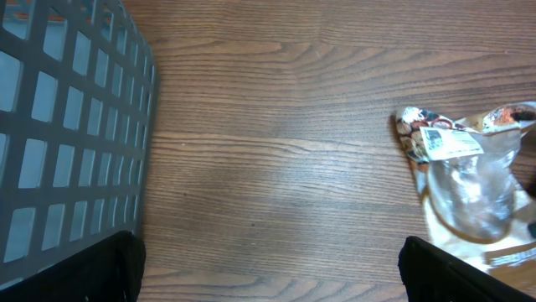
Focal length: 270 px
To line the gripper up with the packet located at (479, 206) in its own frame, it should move 10 in right and 5 in down.
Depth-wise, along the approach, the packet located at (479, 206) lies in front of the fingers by 7 in.
